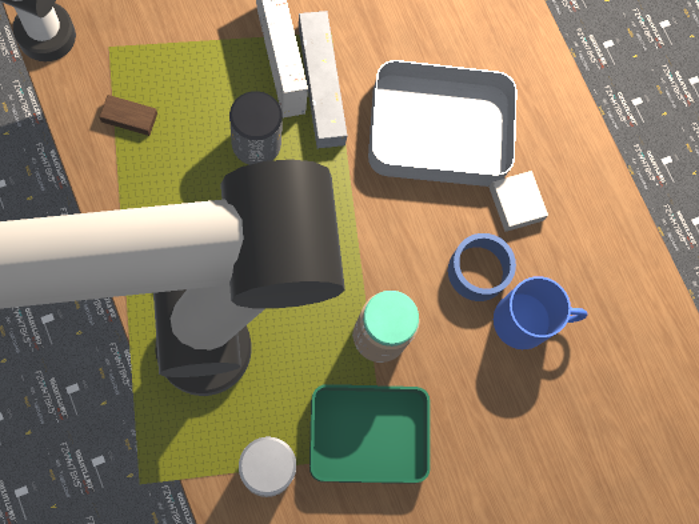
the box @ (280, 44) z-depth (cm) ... 141
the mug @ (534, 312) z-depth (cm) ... 143
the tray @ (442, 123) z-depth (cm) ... 149
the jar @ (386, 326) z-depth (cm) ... 127
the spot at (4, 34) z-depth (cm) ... 217
